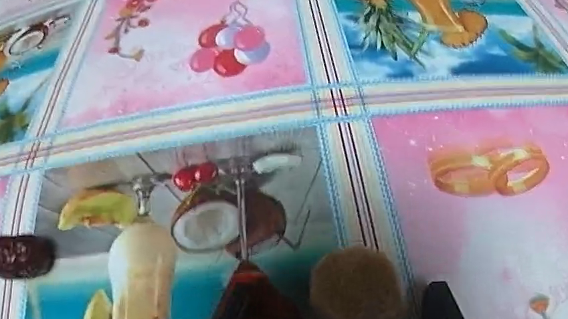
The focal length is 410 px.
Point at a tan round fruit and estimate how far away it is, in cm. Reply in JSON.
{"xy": [356, 295], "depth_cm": 10.2}
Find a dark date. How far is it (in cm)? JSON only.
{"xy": [22, 257], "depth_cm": 11.4}
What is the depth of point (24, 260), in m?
0.115
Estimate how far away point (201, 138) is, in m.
0.159
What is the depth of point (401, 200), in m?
0.147
